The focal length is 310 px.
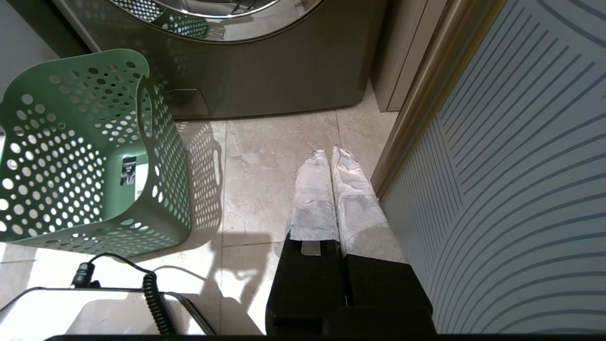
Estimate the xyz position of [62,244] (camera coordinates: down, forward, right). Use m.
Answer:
(0.125, 0.522, -0.420)

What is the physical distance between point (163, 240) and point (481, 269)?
607 mm

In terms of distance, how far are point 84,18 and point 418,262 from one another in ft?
2.584

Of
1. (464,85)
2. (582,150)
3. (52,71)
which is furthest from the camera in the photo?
(52,71)

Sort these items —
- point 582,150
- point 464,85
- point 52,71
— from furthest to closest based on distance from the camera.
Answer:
point 52,71
point 464,85
point 582,150

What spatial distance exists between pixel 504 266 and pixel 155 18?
0.698m

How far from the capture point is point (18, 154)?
0.580 m

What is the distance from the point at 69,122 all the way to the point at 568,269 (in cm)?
91.5

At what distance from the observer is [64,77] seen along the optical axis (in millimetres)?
649

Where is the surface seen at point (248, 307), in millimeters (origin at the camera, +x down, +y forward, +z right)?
(305, 686, -128)

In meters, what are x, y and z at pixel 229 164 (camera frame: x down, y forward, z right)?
(-0.021, 0.857, -0.211)

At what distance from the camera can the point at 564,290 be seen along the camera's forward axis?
0.217 metres

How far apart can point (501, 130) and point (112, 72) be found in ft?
2.443

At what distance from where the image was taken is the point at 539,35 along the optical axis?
0.222m

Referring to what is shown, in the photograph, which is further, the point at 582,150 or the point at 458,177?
the point at 458,177

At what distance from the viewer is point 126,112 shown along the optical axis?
30.23 inches

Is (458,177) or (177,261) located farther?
(177,261)

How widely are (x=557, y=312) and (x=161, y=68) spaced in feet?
2.693

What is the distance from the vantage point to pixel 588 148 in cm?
19.2

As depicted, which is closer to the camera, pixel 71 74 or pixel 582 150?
pixel 582 150

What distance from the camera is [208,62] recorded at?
0.720 m

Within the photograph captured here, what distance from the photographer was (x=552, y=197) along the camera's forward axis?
0.727 ft

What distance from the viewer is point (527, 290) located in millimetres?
251
